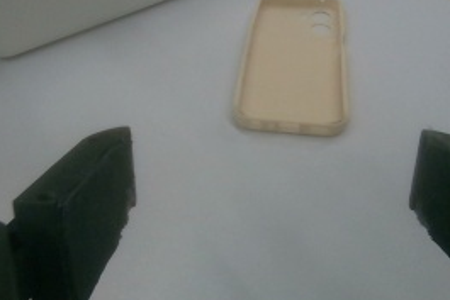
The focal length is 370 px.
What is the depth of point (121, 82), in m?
0.299
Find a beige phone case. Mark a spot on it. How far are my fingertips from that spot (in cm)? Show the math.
Where the fingertips would meet: pixel (268, 143), depth ≈ 11.2 cm
Beige phone case: pixel (291, 94), depth ≈ 28.3 cm
Forward = object depth − fingertip depth = 28.3 − 11.2 = 17.1 cm
Right of the fingertips ≈ 3.1 cm
Down from the fingertips ≈ -2.8 cm
Total distance = √(forward² + right² + down²) = √(17.1² + 3.1² + (-2.8)²) = 17.6 cm
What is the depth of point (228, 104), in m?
0.279
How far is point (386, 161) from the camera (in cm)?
23.9
